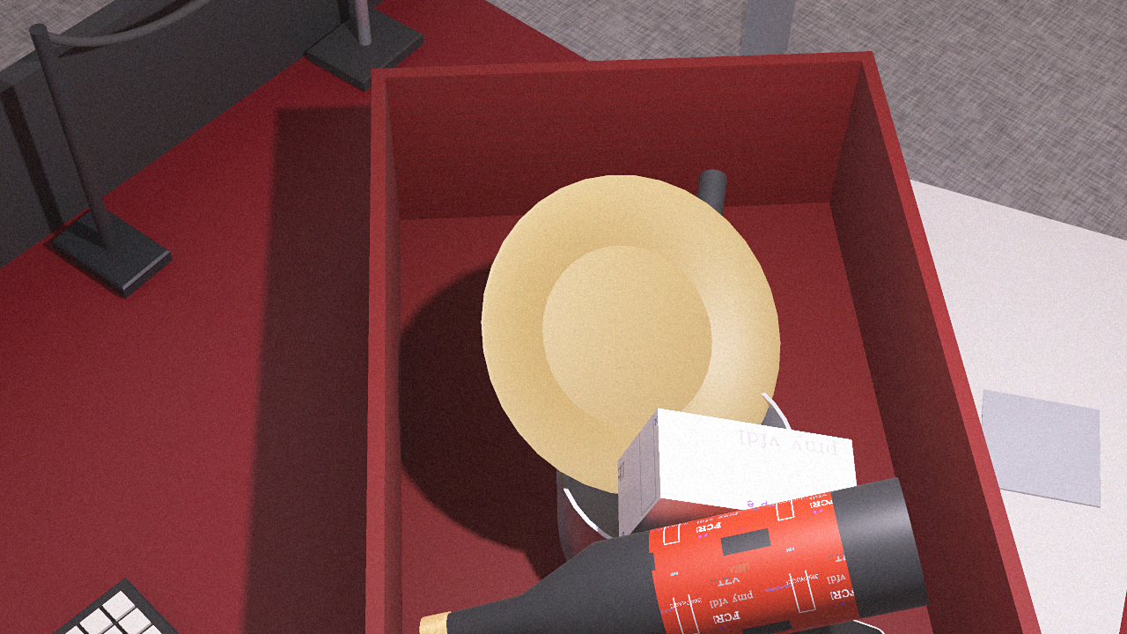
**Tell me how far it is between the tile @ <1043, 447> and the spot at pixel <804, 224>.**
Around 28.3 cm.

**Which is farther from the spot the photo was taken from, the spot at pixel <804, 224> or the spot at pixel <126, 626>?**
The spot at pixel <804, 224>.

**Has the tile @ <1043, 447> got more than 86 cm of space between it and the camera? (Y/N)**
Y.

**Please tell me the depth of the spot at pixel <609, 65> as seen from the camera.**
Around 119.1 cm.

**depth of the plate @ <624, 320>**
Around 107.0 cm.

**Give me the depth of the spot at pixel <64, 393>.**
Around 119.5 cm.

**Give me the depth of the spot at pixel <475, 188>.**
Around 128.5 cm.

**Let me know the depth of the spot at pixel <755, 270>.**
Around 110.1 cm.

